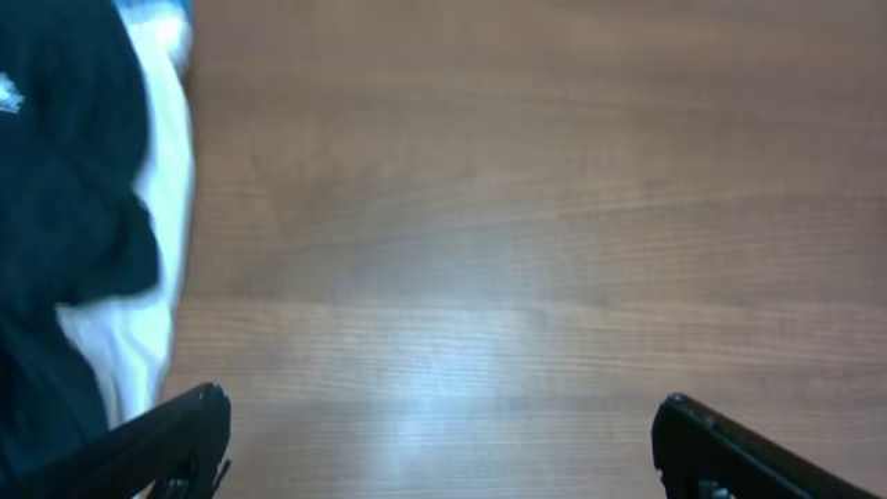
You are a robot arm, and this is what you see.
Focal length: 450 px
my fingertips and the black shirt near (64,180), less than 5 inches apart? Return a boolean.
False
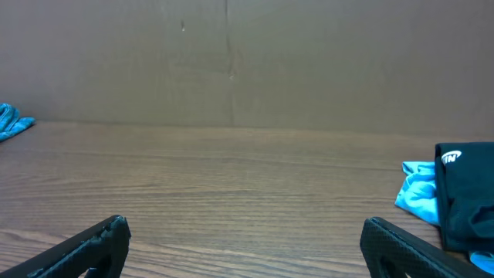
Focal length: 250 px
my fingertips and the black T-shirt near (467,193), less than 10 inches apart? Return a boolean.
False
